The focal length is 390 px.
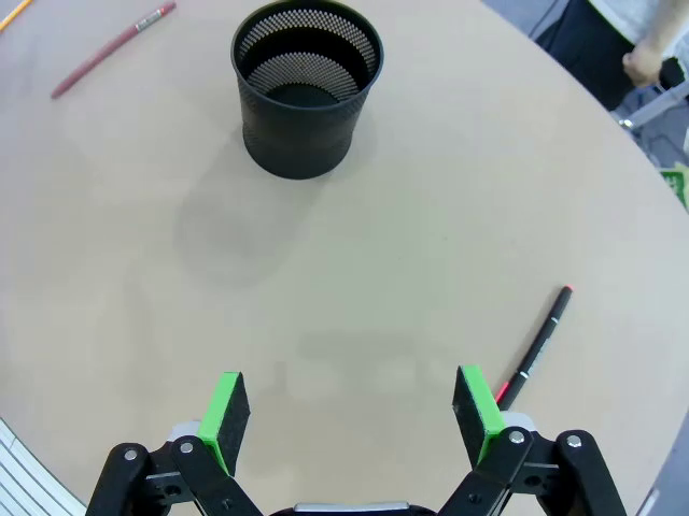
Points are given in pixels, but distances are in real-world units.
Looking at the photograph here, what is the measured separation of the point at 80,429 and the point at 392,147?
0.32 meters

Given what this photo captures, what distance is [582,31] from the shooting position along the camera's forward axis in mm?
649

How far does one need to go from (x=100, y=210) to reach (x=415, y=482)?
0.31 metres

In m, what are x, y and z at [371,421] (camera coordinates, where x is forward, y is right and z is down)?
(0.261, 0.019, 0.107)

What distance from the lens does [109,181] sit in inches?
10.03

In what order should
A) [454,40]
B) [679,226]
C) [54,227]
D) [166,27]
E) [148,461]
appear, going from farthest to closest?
[679,226]
[454,40]
[166,27]
[54,227]
[148,461]

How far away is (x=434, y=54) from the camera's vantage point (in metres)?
0.31

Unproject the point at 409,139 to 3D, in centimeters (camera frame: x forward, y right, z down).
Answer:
(29.6, 5.1, -10.3)

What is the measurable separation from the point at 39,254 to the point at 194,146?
0.15 m

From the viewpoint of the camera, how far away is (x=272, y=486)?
24.3 cm

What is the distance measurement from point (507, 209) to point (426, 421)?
0.18m

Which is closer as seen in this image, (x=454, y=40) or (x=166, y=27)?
(x=166, y=27)

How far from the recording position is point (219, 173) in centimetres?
26.9

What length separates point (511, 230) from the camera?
0.982 ft

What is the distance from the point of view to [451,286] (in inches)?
11.19

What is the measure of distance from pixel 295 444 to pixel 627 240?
0.36 meters

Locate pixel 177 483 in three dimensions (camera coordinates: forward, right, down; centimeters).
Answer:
(9.0, -4.6, 5.9)

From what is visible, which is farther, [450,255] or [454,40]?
[454,40]

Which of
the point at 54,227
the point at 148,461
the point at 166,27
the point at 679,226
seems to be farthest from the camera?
the point at 679,226

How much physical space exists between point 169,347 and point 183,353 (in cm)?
1.1

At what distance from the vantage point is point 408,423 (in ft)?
0.87

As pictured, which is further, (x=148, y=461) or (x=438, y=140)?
(x=438, y=140)

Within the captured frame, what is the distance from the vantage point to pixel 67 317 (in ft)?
0.77
